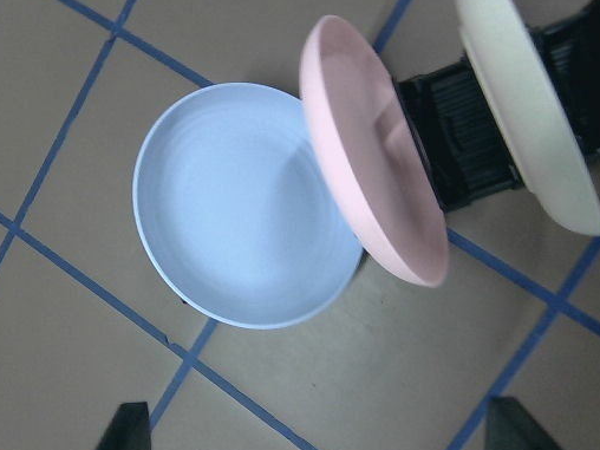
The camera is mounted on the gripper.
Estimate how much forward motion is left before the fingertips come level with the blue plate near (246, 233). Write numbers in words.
thirty-one centimetres

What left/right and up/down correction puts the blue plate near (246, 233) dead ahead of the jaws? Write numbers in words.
three centimetres left; one centimetre up

